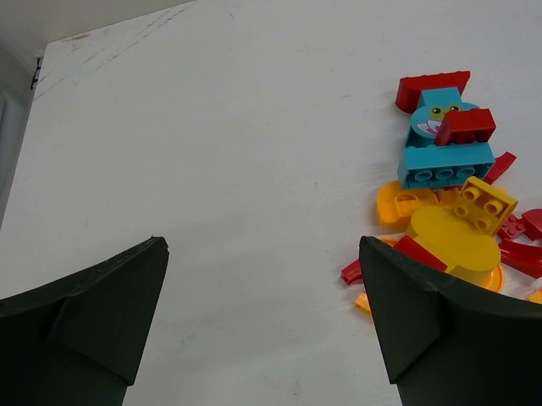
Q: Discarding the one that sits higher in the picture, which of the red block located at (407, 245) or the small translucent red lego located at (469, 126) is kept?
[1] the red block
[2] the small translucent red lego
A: 1
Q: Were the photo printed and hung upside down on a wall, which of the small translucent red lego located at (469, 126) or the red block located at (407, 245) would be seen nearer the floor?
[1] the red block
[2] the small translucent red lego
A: 2
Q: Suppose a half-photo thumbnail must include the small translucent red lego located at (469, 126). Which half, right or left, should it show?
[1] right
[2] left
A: 1
